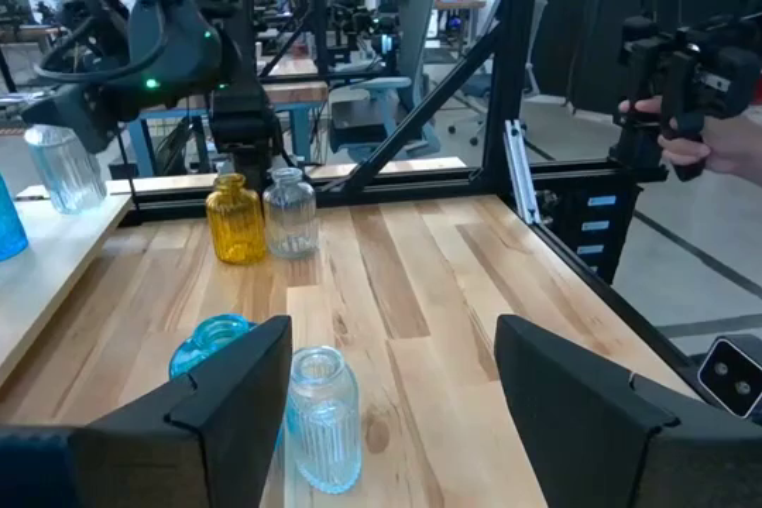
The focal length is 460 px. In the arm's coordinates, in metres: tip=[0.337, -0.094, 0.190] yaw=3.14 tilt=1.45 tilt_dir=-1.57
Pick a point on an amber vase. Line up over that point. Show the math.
Amber vase: at (232, 203)
Going straight down, the gripper lands: below the image
Offset right in the image ≈ -0.157 m
Offset up in the image ≈ 0.400 m
Image right, in the arm's axes = (cos(yaw), sin(yaw)) = (cos(3.14), sin(3.14)) = (-1.000, 0.002)
Image up, in the arm's axes = (-sin(yaw), cos(yaw)) = (-0.002, -1.000)
Move = offset right * image right + offset up * image up = -0.157 * (-1.000, 0.002) + 0.400 * (-0.002, -1.000) = (0.156, -0.400) m
Goal = tip + move = (0.337, -0.094) + (0.156, -0.400) = (0.493, -0.494) m
Distance to move = sqrt(0.156^2 + (-0.400)^2) = 0.429 m
Lined up already (within 0.02 m)? 0.429 >= 0.02, so no
